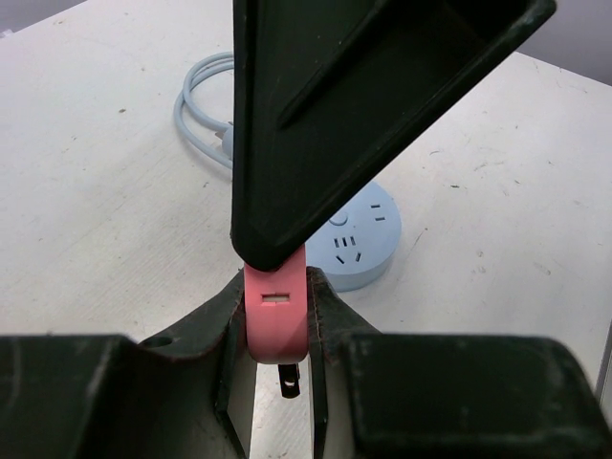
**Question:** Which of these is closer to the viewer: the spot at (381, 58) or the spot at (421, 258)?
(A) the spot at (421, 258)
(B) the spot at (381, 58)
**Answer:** B

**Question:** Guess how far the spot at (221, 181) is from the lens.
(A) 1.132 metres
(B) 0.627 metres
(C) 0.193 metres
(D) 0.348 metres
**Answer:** D

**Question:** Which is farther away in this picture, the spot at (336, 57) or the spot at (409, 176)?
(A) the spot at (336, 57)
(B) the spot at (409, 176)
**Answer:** B

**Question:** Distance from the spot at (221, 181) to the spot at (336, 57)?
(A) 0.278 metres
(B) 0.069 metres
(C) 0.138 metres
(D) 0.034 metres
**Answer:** A

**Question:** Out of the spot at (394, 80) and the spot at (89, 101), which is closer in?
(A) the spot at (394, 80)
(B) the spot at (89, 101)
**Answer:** A

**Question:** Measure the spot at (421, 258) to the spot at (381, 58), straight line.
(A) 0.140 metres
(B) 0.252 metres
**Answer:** B

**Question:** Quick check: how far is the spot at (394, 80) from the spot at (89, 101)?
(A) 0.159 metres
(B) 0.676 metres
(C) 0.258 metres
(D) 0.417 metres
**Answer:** D

